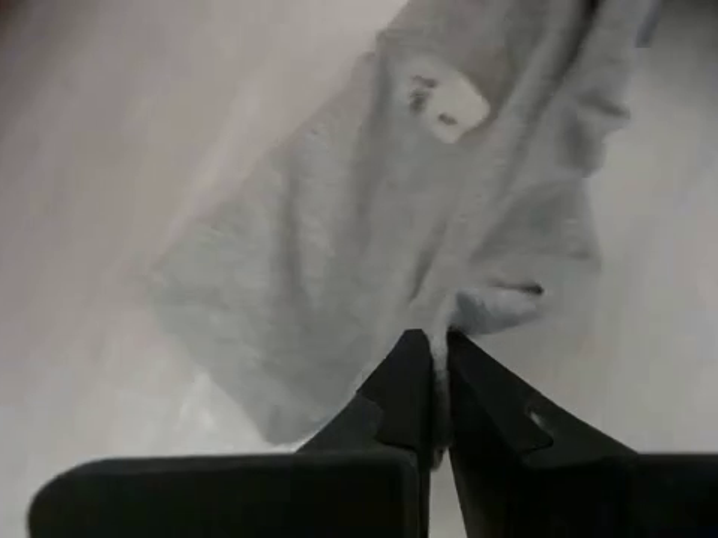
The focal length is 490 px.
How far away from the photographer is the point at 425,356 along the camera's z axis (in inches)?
3.59

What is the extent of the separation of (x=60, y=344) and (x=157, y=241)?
0.07 m

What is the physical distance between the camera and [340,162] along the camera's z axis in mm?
255

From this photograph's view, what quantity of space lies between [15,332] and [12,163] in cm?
10.3

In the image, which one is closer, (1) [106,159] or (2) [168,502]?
(2) [168,502]

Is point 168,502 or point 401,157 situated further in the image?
point 401,157

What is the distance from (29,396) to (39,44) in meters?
0.23

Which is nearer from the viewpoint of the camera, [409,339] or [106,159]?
[409,339]

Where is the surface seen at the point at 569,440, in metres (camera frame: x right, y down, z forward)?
(0.027, 0.022, 0.059)

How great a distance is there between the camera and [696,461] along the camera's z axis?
0.03 meters

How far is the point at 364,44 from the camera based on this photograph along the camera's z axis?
0.28 metres

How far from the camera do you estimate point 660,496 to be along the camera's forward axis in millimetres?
34

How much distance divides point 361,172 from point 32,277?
0.574 ft

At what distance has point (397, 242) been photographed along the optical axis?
230 mm

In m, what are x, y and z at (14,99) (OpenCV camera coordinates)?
(-0.206, -0.102, 0.303)

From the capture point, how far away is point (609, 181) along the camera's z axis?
231 millimetres

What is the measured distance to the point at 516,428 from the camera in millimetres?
63

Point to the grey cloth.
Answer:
[483,307]
